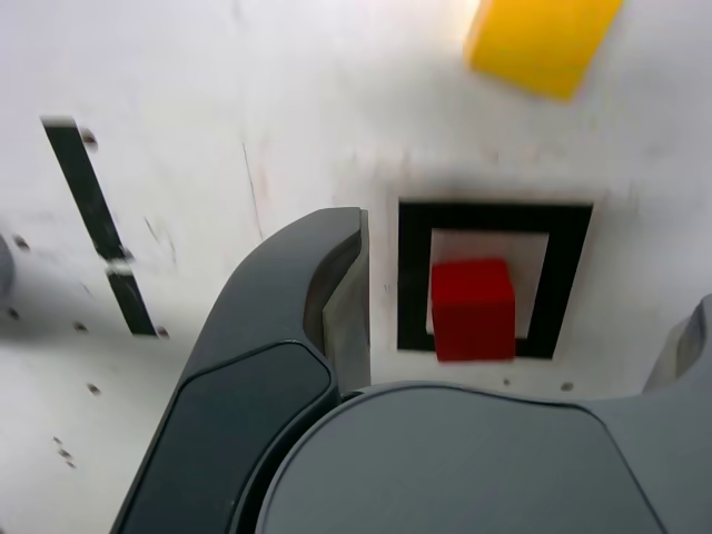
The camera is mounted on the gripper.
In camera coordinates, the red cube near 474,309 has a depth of 210 mm.
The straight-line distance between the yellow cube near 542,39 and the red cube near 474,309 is 117 mm.
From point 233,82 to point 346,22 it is 59 mm.
